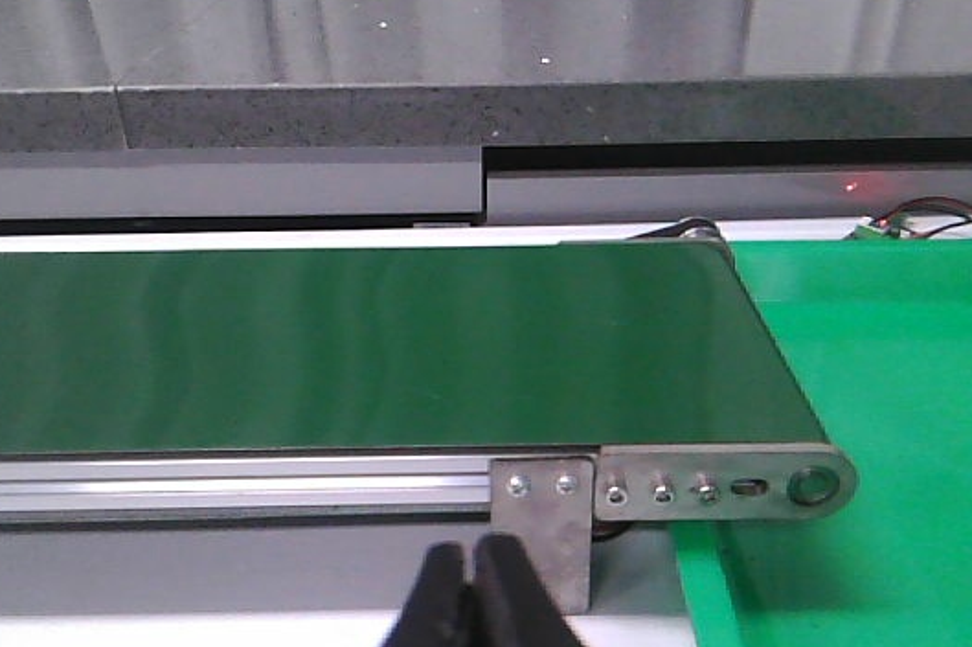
Gripper-to-green tray at column 879, row 640 alignment offset, please.
[A] left: 13 cm and up: 12 cm [B] left: 13 cm and down: 12 cm [C] right: 13 cm and down: 12 cm [D] right: 13 cm and up: 12 cm
C
If the end effector travels 32 cm straight along where it's pointed, does it stop short of the green tray at column 879, row 640?
[A] Yes [B] No
B
